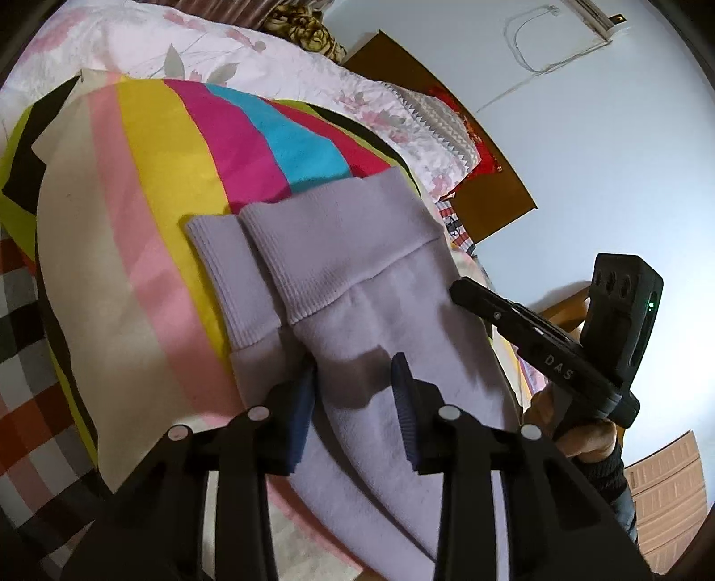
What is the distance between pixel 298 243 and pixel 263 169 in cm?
6.0

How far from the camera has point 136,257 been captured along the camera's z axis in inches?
3.42

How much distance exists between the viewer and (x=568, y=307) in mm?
1333

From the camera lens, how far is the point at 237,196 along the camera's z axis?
5.02 inches

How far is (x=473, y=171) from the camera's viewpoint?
48.95 inches

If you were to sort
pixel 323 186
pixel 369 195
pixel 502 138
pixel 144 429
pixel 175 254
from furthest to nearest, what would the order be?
pixel 502 138, pixel 369 195, pixel 323 186, pixel 175 254, pixel 144 429

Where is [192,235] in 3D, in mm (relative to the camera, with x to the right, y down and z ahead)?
(-70, -25, 101)

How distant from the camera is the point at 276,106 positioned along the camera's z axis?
0.719 ft

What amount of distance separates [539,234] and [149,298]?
175.2 cm

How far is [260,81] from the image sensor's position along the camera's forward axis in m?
0.333

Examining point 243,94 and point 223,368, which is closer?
point 223,368

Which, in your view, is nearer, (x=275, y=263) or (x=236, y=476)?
(x=236, y=476)

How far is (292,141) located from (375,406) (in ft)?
0.571

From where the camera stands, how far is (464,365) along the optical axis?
172 mm

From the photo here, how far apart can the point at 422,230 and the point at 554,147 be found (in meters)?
1.629

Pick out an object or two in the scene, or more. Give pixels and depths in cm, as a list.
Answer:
- striped blanket (148,188): 9.5 cm
- lilac pants (358,277): 13.6 cm

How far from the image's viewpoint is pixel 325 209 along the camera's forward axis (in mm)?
142

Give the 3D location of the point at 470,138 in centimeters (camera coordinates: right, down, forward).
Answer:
(57.0, -77.9, 114.5)
